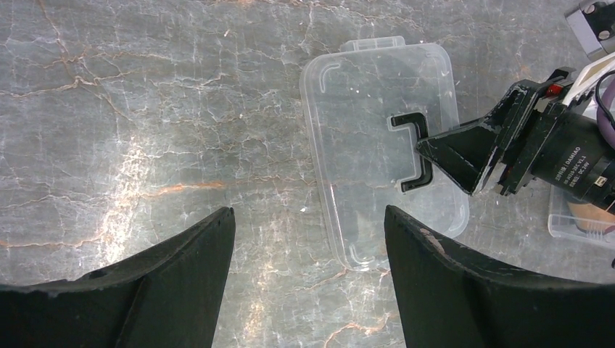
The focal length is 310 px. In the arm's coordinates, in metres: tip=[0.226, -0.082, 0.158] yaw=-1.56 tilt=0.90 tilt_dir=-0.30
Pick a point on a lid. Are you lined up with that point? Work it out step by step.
Lid: at (383, 80)
Going straight down, the gripper lands at: (250, 190)
Gap right in the picture ≈ 0.140 m
Gap up in the picture ≈ 0.112 m
Picture right, in the arm's axes = (cos(yaw), sin(yaw)) = (cos(-1.56), sin(-1.56)) = (0.011, -1.000)
Picture up, in the arm's axes = (-sin(yaw), cos(yaw)) = (1.000, 0.011)
Move = gap right * picture right + gap up * picture up = 0.140 * (0.011, -1.000) + 0.112 * (1.000, 0.011) = (0.114, -0.139) m
Goal = tip + move = (0.226, -0.082) + (0.114, -0.139) = (0.340, -0.221) m
Distance to move = sqrt(0.114^2 + (-0.139)^2) = 0.180 m
Lined up (within 0.02 m)? 0.180 >= 0.02, so no
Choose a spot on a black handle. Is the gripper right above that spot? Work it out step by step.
Black handle: at (415, 117)
Going straight down, the gripper lands at: (250, 190)
Gap right in the picture ≈ 0.173 m
Gap up in the picture ≈ 0.072 m
Picture right, in the arm's axes = (cos(yaw), sin(yaw)) = (cos(-1.56), sin(-1.56)) = (0.011, -1.000)
Picture up, in the arm's axes = (-sin(yaw), cos(yaw)) = (1.000, 0.011)
Move = gap right * picture right + gap up * picture up = 0.173 * (0.011, -1.000) + 0.072 * (1.000, 0.011) = (0.074, -0.172) m
Goal = tip + move = (0.226, -0.082) + (0.074, -0.172) = (0.300, -0.254) m
Distance to move = sqrt(0.074^2 + (-0.172)^2) = 0.187 m
Lined up (within 0.02 m)? 0.187 >= 0.02, so no
